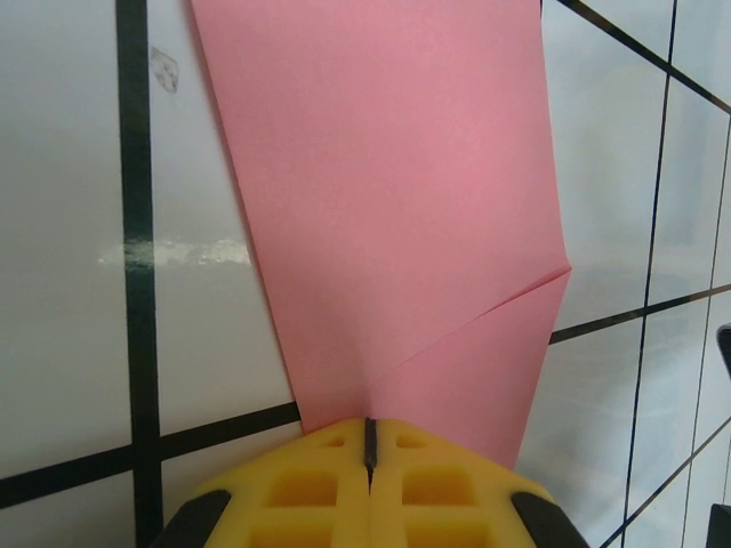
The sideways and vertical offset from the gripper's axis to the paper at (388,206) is 0.4 cm right and 4.4 cm up.
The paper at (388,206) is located 4.9 cm from the end effector's fingertips.
